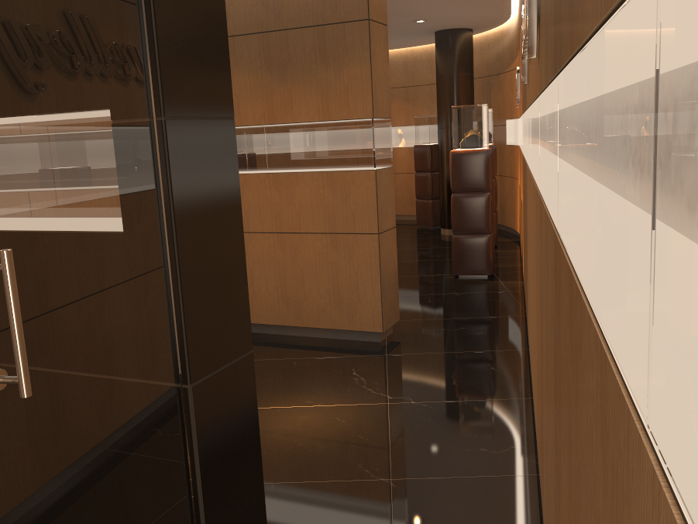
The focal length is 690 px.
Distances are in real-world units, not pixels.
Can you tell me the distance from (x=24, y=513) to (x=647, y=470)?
144 cm

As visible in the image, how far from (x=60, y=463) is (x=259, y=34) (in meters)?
4.63

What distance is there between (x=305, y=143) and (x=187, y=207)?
3.52 meters

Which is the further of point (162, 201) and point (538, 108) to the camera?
point (538, 108)

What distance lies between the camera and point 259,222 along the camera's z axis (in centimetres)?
600

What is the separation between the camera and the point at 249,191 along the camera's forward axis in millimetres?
5980

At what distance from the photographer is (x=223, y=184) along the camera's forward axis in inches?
96.2

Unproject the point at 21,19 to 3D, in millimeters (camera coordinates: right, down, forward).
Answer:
(-743, -549, 1562)

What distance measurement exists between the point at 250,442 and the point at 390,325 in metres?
3.28

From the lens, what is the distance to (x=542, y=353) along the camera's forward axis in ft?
8.97

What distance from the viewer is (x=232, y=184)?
8.17ft

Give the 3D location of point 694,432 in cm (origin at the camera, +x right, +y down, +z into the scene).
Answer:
(23, 11, 46)

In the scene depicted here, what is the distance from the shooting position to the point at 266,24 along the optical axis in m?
5.62

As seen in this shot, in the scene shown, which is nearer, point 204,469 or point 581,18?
point 581,18

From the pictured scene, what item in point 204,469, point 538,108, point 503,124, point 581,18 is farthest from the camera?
point 503,124

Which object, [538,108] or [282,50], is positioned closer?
[538,108]

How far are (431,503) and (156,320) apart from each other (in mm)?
1764

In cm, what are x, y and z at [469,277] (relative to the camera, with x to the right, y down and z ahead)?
(144, 18, 815)

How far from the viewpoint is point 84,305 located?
1.78 m

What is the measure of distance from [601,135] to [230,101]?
178cm

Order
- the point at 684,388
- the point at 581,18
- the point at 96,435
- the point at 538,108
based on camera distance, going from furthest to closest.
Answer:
the point at 538,108 → the point at 96,435 → the point at 581,18 → the point at 684,388

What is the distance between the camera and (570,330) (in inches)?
54.4

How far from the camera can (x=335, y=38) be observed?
17.7 ft
